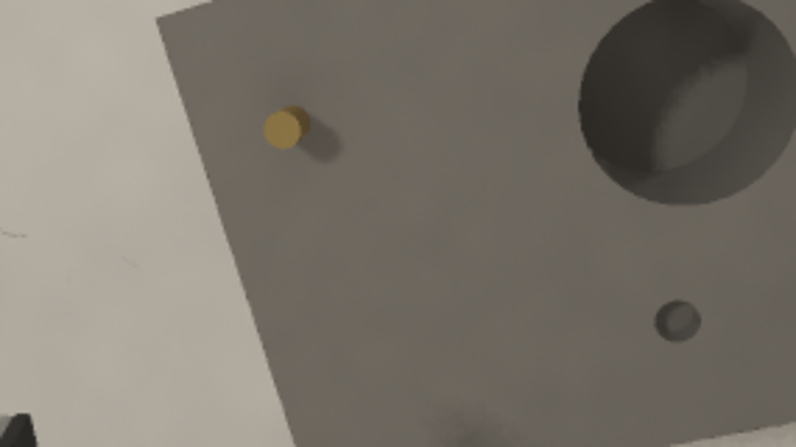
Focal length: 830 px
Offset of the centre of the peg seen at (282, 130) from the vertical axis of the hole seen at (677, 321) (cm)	6.9
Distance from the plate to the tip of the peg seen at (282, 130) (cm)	0.8
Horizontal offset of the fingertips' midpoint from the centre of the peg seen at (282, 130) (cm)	3.7
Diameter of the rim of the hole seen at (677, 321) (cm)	0.7
